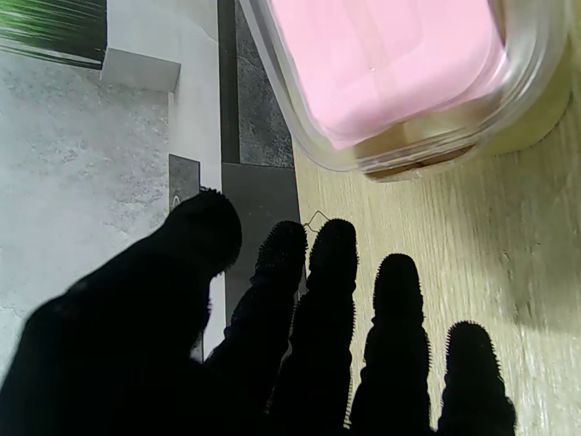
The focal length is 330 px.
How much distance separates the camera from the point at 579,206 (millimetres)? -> About 140 millimeters.
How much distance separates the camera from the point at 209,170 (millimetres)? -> About 413 millimeters.
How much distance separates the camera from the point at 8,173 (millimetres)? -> About 319 millimeters.
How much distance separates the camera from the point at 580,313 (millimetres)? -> About 141 millimeters.
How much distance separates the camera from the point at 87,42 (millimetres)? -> About 373 millimeters.
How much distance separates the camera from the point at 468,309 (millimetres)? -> About 189 millimeters.
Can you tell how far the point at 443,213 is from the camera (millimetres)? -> About 204 millimeters.
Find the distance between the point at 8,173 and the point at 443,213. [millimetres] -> About 397 millimeters.
